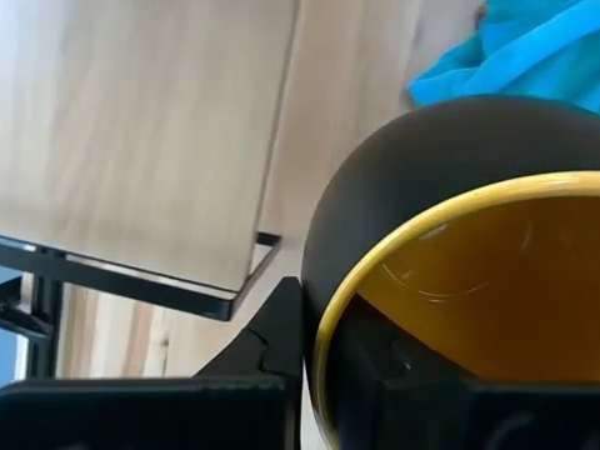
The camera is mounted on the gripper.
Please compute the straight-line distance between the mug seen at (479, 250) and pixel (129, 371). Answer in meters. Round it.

0.37 m

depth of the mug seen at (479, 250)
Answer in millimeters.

148 mm

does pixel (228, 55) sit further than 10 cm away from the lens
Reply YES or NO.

YES

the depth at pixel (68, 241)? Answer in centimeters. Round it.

23 cm

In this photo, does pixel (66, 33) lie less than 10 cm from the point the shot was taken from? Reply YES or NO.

NO

